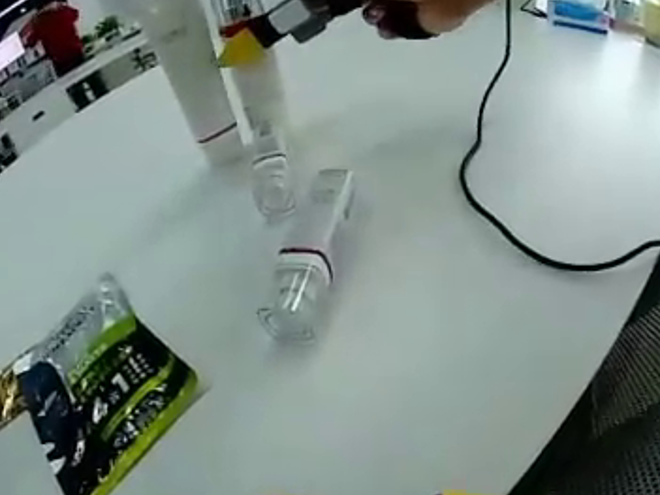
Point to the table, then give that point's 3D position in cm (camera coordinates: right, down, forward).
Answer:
[459,351], at (6.4, 5.0, 18.3)

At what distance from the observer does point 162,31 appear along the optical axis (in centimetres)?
27.7

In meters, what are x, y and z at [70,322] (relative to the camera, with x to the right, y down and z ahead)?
(-0.204, 0.048, 0.259)

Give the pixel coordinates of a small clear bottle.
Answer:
(271, 183)

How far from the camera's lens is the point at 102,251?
1.049 ft

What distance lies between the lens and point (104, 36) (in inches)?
150.79

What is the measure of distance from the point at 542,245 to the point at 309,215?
144 millimetres

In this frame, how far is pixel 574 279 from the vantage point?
199mm

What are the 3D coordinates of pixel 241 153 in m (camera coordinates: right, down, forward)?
(-0.087, -0.094, 0.378)

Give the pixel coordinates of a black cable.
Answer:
(495,219)

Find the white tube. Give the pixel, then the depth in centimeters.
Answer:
(192,72), 30.9 centimeters

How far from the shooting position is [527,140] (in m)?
0.313

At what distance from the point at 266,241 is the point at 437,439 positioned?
17.2 cm

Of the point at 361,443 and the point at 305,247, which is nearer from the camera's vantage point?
the point at 361,443

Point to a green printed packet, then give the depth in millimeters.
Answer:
[93, 392], 205 millimeters

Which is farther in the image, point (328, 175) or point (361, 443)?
point (328, 175)

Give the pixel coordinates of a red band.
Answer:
(309, 256)

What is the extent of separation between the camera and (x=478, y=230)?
0.241 m

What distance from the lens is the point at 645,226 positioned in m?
0.218

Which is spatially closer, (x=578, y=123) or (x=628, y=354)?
(x=628, y=354)

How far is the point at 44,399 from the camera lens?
0.210 meters

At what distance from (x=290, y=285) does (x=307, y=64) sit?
0.479 m

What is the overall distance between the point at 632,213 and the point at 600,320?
0.373ft
